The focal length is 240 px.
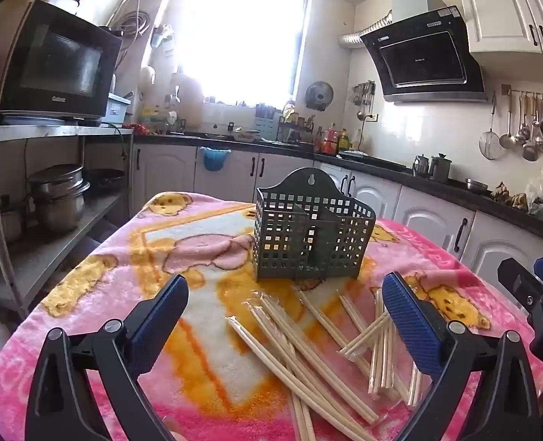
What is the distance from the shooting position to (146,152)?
1290 mm

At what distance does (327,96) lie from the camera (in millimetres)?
2027

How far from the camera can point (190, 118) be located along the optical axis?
1763mm

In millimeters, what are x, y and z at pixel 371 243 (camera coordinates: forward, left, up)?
(536, -241, -57)

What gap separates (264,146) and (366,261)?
1244 mm

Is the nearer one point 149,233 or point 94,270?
point 94,270

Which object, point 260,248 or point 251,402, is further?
point 260,248

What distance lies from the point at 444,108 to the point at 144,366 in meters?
1.75

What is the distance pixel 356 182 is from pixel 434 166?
497 millimetres

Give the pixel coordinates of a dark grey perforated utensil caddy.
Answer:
[311,230]

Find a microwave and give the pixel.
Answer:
[54, 68]

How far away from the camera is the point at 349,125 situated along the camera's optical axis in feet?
6.75

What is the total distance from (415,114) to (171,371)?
187.0 centimetres

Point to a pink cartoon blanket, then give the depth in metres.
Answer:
[89, 315], 0.196 metres

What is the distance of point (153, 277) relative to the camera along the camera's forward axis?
30.0 centimetres

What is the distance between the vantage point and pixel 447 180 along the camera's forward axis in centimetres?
113.2

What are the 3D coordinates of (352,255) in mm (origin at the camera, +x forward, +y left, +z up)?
(360, -128, -57)

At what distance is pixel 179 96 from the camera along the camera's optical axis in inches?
65.54

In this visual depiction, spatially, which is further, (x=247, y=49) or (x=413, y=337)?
(x=247, y=49)

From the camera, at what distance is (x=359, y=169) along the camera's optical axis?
120.5 centimetres
